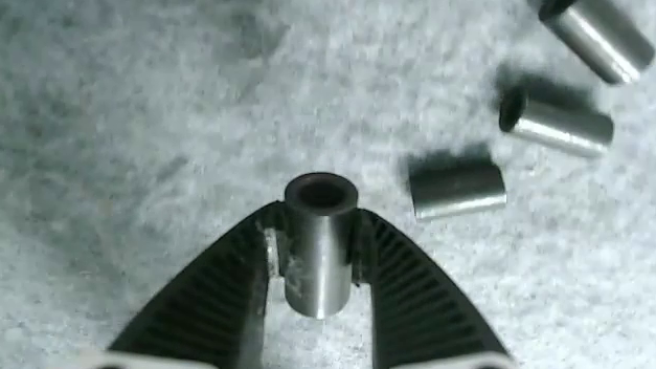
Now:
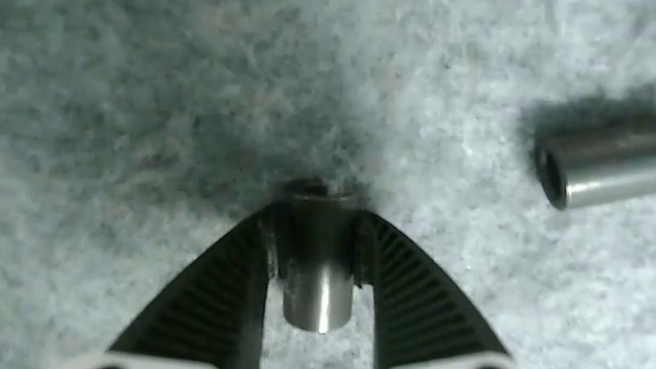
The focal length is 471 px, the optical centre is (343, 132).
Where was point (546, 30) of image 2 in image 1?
[411, 115]
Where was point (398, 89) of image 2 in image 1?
[319, 149]
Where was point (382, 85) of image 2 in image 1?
[309, 147]
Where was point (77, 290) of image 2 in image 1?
[136, 256]
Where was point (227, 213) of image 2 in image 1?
[220, 216]
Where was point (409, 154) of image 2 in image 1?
hidden
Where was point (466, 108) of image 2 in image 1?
[362, 158]
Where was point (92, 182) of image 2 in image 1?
[136, 201]
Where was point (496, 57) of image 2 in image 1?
[380, 130]
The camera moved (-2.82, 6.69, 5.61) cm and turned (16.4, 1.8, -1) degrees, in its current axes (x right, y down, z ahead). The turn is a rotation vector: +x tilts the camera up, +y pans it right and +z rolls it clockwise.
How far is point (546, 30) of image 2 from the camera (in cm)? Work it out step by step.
Same point in image 1: (411, 115)
Lens distortion: small
Without the rotation = (411, 115) rotated by (-16.4, -1.8, 1) degrees = (397, 253)
Parallax in y = 253 - 30 = 223 px
Pixels from centre = 253 - 132 = 121 px
Depth = (focal length * move down - pixels from centre * move ahead) / parallax = (471 * 6.69 - 121 * 5.61) / 223 = (3150.99 - 678.81) / 223 = 2472.18 / 223 = 11.1 cm
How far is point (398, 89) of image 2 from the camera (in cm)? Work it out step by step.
Same point in image 1: (319, 149)
Lens distortion: small
Without the rotation = (319, 149) rotated by (-16.4, -1.8, 1) degrees = (301, 289)
Parallax in y = 289 - 89 = 200 px
Pixels from centre = 289 - 132 = 157 px
Depth = (focal length * move down - pixels from centre * move ahead) / parallax = (471 * 6.69 - 157 * 5.61) / 200 = (3150.99 - 880.77) / 200 = 2270.22 / 200 = 11.4 cm
